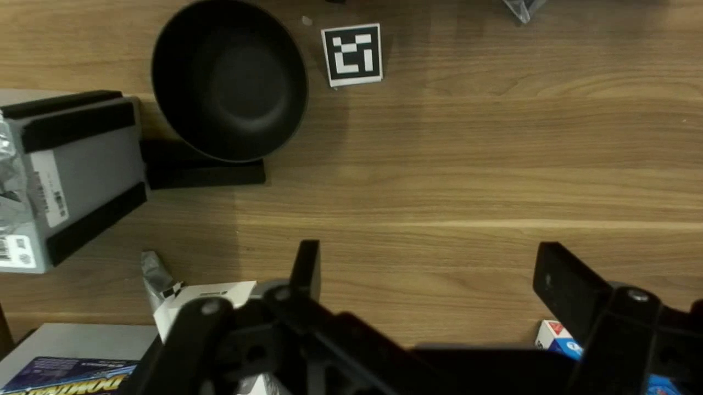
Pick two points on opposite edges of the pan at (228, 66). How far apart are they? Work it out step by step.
Real size ≈ 17.0 cm
Edge pixels: (163, 114), (295, 43)
Size in pixels = √((295 − 163)² + (114 − 43)²) = 150 px
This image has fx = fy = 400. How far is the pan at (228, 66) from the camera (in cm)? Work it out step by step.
Distance from the camera = focal length × real size ÷ size in pixels = 400 × 17.0 ÷ 150 = 45.3 cm
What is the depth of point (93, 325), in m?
0.647
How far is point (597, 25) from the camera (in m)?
0.475
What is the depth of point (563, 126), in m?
0.515
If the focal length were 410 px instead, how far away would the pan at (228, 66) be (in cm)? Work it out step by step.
Distance from the camera = focal length × real size ÷ size in pixels = 410 × 17.0 ÷ 150 = 46.5 cm
